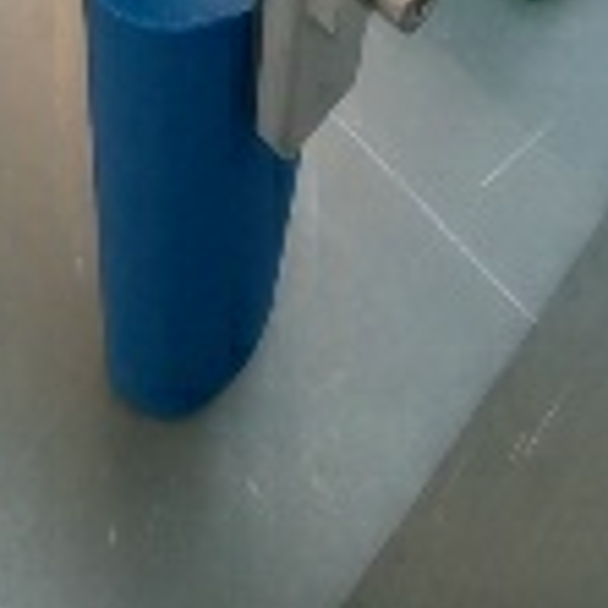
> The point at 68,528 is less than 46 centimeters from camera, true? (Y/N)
Y
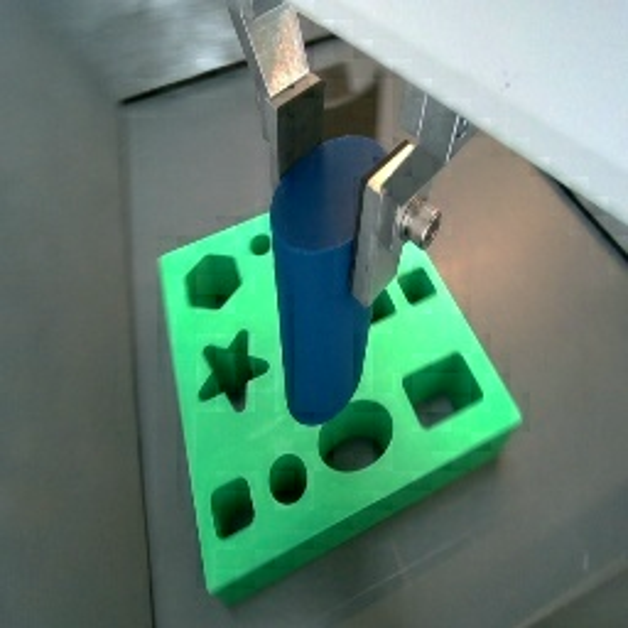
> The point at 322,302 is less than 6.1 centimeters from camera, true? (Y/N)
N
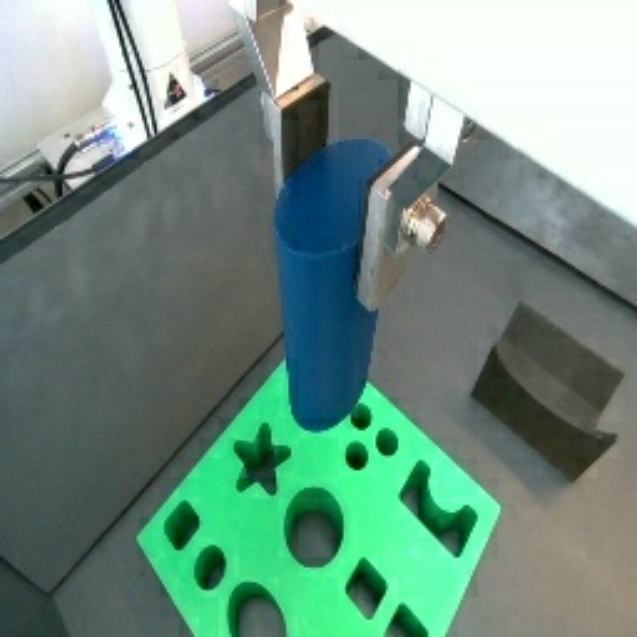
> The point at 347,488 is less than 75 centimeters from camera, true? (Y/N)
Y
